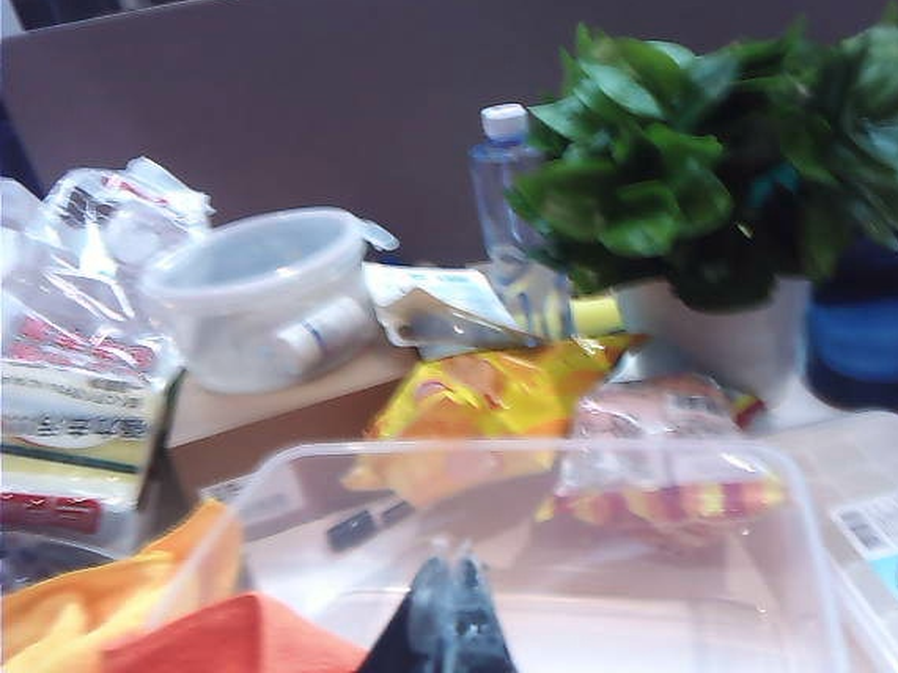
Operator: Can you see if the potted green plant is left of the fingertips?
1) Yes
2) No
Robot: 2) No
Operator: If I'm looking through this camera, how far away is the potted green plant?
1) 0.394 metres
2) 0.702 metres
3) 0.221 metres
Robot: 1) 0.394 metres
